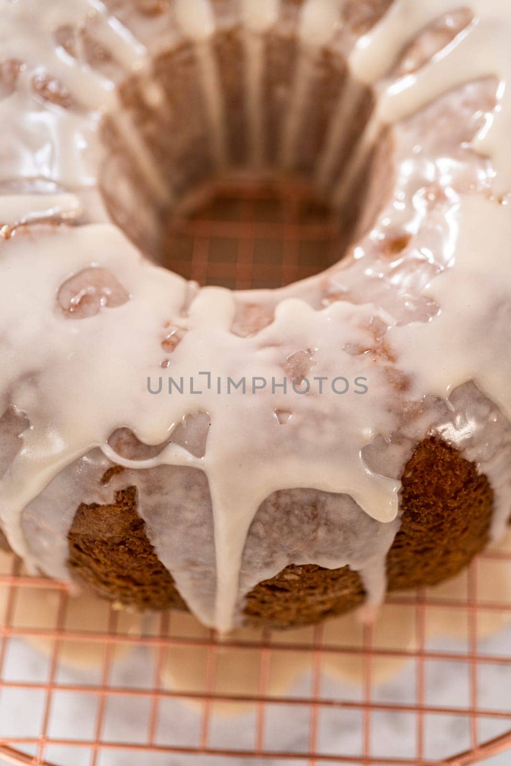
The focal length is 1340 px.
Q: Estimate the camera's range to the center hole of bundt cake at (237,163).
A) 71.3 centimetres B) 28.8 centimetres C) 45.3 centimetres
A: C
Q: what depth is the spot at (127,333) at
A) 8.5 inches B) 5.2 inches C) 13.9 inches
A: C
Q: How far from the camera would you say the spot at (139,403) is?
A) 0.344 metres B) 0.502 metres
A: A
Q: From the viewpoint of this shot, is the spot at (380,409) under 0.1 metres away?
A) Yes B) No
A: B
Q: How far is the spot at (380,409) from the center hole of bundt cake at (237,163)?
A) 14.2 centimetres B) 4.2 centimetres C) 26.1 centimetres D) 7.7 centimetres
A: A
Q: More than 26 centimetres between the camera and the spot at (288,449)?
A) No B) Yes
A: B
